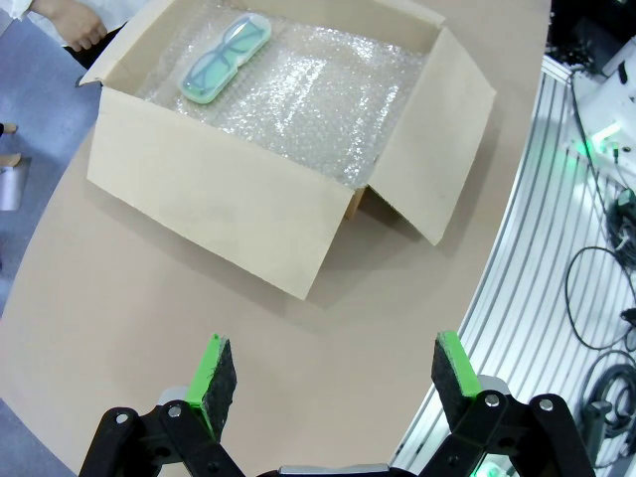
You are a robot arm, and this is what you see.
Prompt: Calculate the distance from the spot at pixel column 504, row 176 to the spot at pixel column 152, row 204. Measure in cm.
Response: Roughly 44.9 centimetres.

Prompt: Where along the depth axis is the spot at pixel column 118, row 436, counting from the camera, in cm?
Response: Roughly 7.6 centimetres.

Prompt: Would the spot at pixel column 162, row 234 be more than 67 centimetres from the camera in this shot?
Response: No.

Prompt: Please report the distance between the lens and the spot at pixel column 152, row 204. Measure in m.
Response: Roughly 0.394 metres.

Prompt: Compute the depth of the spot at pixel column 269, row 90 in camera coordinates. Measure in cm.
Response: Roughly 45.2 centimetres.

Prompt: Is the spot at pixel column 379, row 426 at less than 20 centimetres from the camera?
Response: No.

